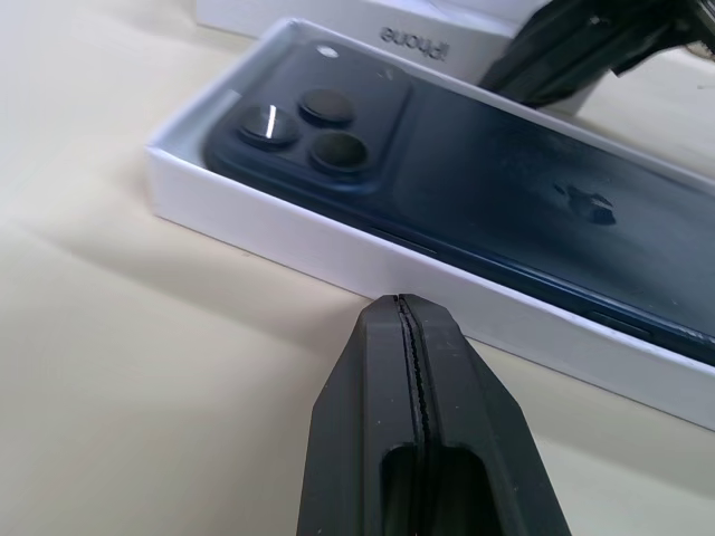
Compared to the point at column 444, row 366, how much farther from the lens is the point at column 171, row 359?

2.2 centimetres.

Compared to the point at column 635, row 168, how much farther from the lens is the point at column 231, row 30?

3.9 centimetres.

Compared to the point at column 575, row 344, how much farther from the lens is the point at column 541, row 109?

9.9 centimetres.

Tell me the distance from the viewpoint to the point at column 203, row 188.

9.6 centimetres.

